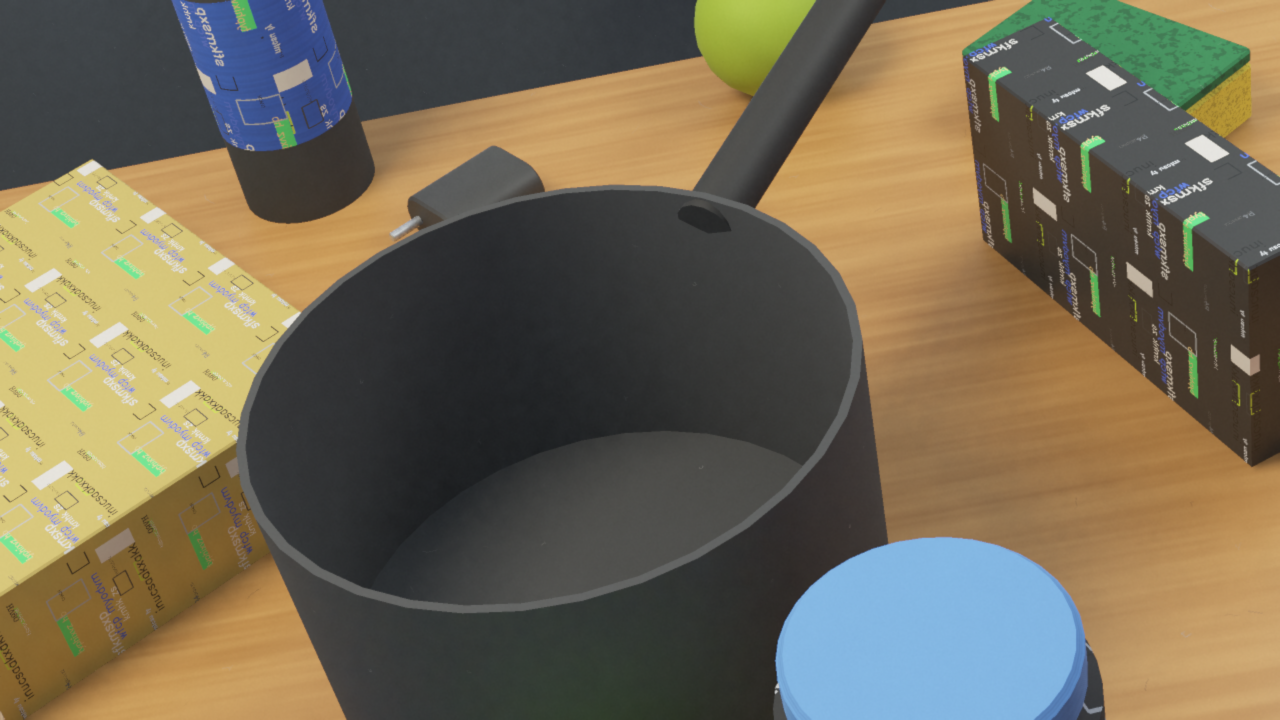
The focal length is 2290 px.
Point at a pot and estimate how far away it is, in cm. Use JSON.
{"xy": [577, 442], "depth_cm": 86.2}
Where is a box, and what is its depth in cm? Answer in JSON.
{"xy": [1134, 224], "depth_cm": 79.2}
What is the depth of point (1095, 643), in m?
0.746
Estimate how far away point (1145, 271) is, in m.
0.800
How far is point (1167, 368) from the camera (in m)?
0.817
